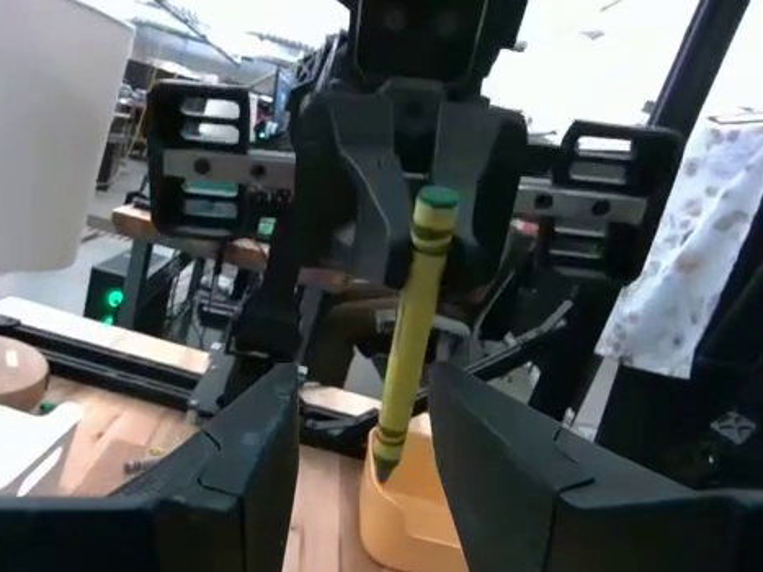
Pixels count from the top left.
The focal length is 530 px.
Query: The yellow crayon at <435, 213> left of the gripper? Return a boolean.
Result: False
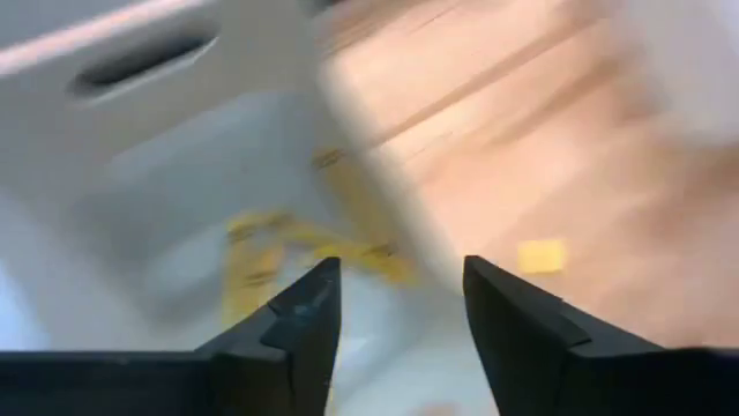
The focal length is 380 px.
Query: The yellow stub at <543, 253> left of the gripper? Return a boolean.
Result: False
